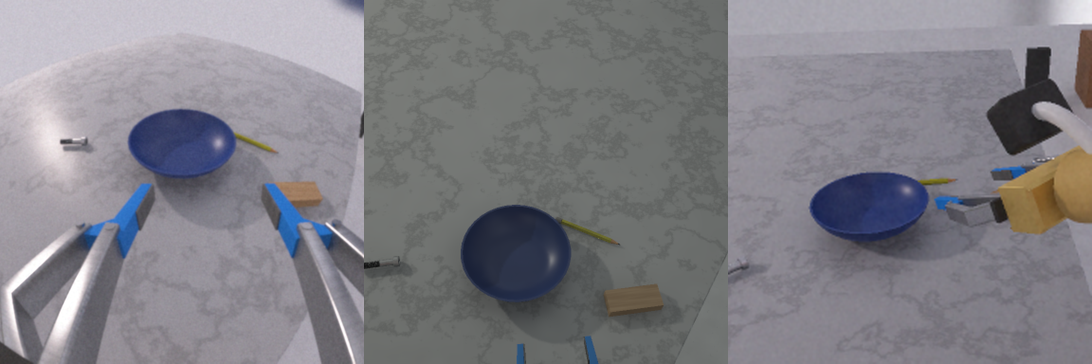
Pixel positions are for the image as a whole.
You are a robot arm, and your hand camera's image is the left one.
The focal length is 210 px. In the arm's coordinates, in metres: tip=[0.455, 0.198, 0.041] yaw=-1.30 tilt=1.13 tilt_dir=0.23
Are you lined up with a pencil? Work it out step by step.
Pencil: at (254, 142)
Going straight down, the gripper lands at: (198, 260)
Error right in the picture ≈ 0.090 m
Error up in the picture ≈ 0.202 m
Picture right, in the arm's axes = (cos(yaw), sin(yaw)) = (cos(-1.30), sin(-1.30)) = (0.267, -0.964)
Picture up, in the arm's axes = (-sin(yaw), cos(yaw)) = (0.964, 0.267)
Move = error right × picture right + error up × picture up = 0.090 × (0.267, -0.964) + 0.202 × (0.964, 0.267) = (0.219, -0.033) m
Goal = tip + move = (0.455, 0.198) + (0.219, -0.033) = (0.674, 0.165) m
Distance to move = √(0.219² + (-0.033)²) = 0.221 m
Lined up (within 0.02 m)? 0.221 ≥ 0.02, so no
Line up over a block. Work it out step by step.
Block: at (300, 193)
Going straight down, the gripper lands at: (198, 260)
Error right in the picture ≈ 0.135 m
Error up in the picture ≈ 0.085 m
Picture right, in the arm's axes = (cos(yaw), sin(yaw)) = (cos(-1.30), sin(-1.30)) = (0.267, -0.964)
Picture up, in the arm's axes = (-sin(yaw), cos(yaw)) = (0.964, 0.267)
Move = error right × picture right + error up × picture up = 0.135 × (0.267, -0.964) + 0.085 × (0.964, 0.267) = (0.118, -0.107) m
Goal = tip + move = (0.455, 0.198) + (0.118, -0.107) = (0.573, 0.091) m
Distance to move = √(0.118² + (-0.107)²) = 0.159 m
Lined up before moving (within 0.02 m)? 0.159 ≥ 0.02, so no
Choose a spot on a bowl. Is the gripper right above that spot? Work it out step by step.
Bowl: at (181, 143)
Going straight down, the gripper lands at: (198, 260)
Error right in the picture ≈ -0.033 m
Error up in the picture ≈ 0.188 m
Picture right, in the arm's axes = (cos(yaw), sin(yaw)) = (cos(-1.30), sin(-1.30)) = (0.267, -0.964)
Picture up, in the arm's axes = (-sin(yaw), cos(yaw)) = (0.964, 0.267)
Move = error right × picture right + error up × picture up = -0.033 × (0.267, -0.964) + 0.188 × (0.964, 0.267) = (0.172, 0.082) m
Goal = tip + move = (0.455, 0.198) + (0.172, 0.082) = (0.627, 0.280) m
Distance to move = √(0.172² + 0.082²) = 0.191 m
Lined up (within 0.02 m)? 0.191 ≥ 0.02, so no
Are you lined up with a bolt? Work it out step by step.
Bolt: at (75, 142)
Going straight down, the gripper lands at: (198, 260)
Error right in the picture ≈ -0.220 m
Error up in the picture ≈ 0.170 m
Picture right, in the arm's axes = (cos(yaw), sin(yaw)) = (cos(-1.30), sin(-1.30)) = (0.267, -0.964)
Picture up, in the arm's axes = (-sin(yaw), cos(yaw)) = (0.964, 0.267)
Move = error right × picture right + error up × picture up = -0.220 × (0.267, -0.964) + 0.170 × (0.964, 0.267) = (0.105, 0.257) m
Goal = tip + move = (0.455, 0.198) + (0.105, 0.257) = (0.560, 0.455) m
Distance to move = √(0.105² + 0.257²) = 0.278 m
Lined up (within 0.02 m)? 0.278 ≥ 0.02, so no
